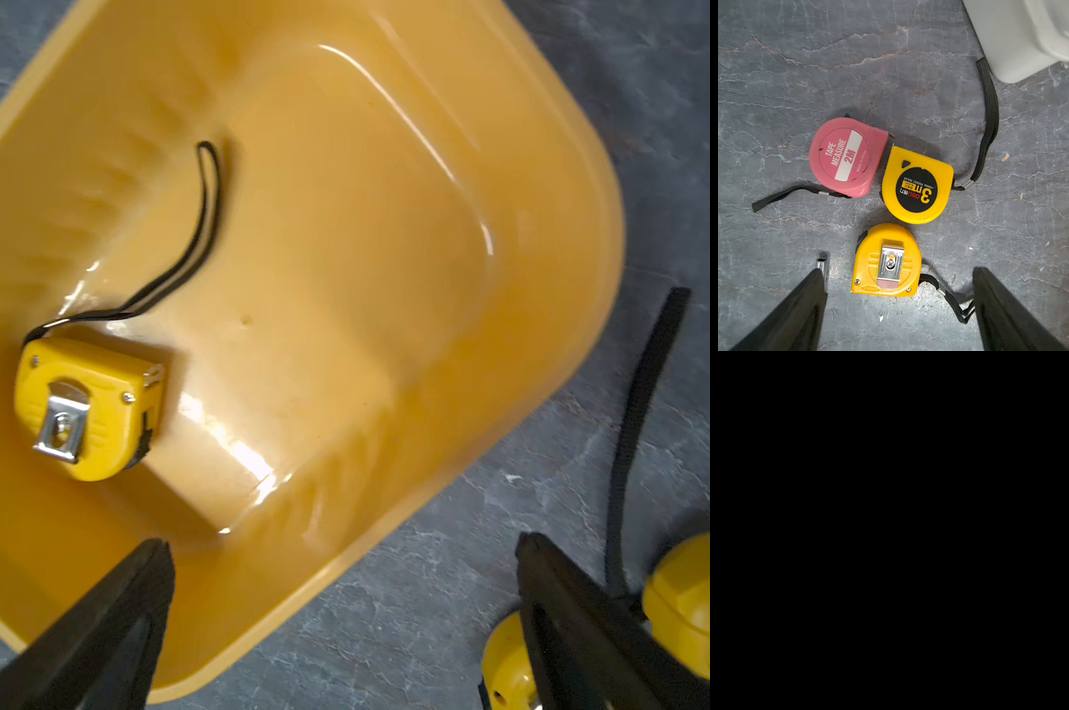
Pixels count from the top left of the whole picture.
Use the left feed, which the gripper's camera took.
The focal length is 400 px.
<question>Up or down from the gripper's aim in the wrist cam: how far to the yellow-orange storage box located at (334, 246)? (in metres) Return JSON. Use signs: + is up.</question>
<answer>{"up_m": 0.046}</answer>
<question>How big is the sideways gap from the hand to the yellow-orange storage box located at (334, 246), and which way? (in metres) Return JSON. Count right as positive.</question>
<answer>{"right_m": -0.004}</answer>
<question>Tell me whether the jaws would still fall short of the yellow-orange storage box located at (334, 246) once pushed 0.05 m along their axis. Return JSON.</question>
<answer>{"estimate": true}</answer>
